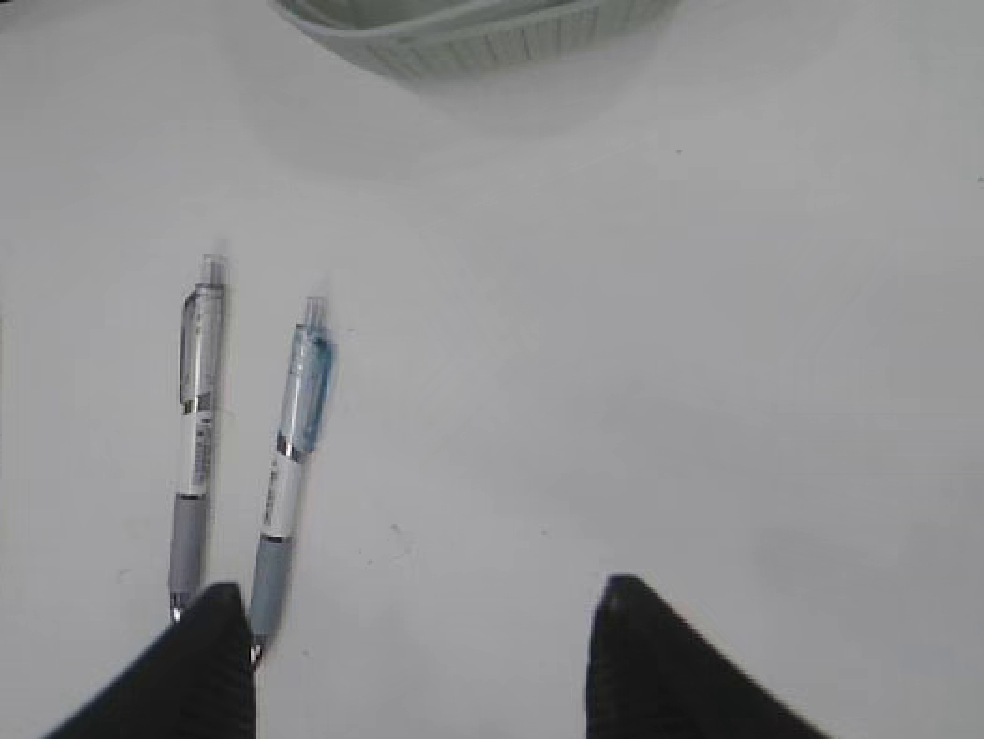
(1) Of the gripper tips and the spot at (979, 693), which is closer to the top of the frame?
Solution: The gripper tips.
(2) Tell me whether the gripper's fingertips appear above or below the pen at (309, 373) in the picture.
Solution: Below.
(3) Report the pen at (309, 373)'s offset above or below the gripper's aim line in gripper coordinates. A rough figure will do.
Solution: Down by 6 centimeters.
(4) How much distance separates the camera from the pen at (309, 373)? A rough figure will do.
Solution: Approximately 35 centimeters.
